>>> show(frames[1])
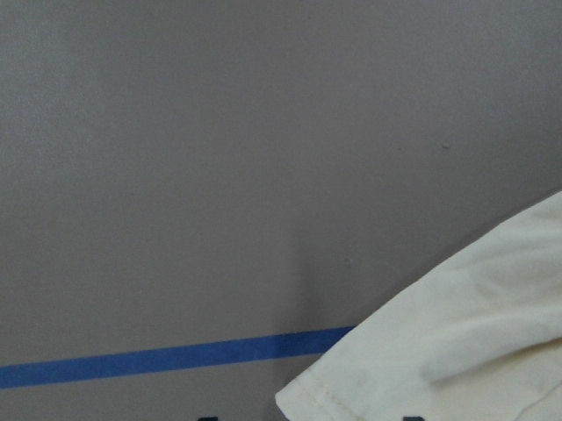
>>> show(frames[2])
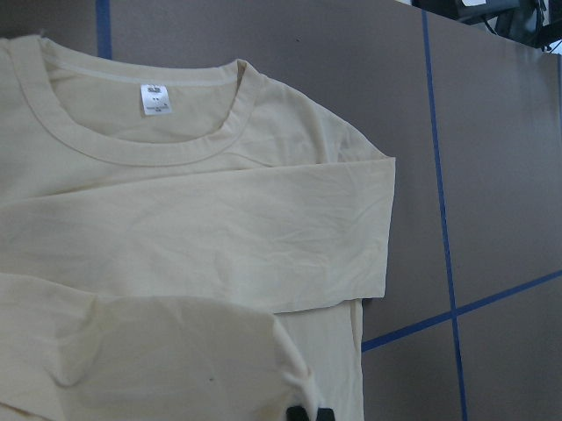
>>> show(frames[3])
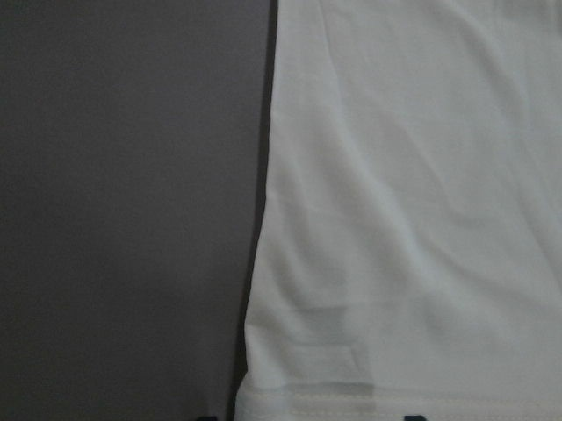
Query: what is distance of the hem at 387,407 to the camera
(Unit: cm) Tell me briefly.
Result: About 17.2 centimeters from the camera.
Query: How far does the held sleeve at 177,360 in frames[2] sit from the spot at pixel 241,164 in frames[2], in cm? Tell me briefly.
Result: About 18.6 centimeters, straight-line.
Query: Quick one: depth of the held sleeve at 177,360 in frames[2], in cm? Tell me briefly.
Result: Maybe 22.9 centimeters.
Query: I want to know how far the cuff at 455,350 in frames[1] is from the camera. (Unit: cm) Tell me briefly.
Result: It's 16.7 centimeters away.
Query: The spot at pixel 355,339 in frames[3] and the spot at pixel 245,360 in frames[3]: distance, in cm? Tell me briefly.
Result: It's about 4.6 centimeters.
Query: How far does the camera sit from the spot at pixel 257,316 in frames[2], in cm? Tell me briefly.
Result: Maybe 20.9 centimeters.
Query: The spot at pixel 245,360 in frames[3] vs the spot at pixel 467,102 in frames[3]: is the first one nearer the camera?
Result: Yes.
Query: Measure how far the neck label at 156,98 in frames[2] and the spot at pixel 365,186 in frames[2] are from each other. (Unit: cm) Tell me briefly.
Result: My estimate is 23.1 centimeters.
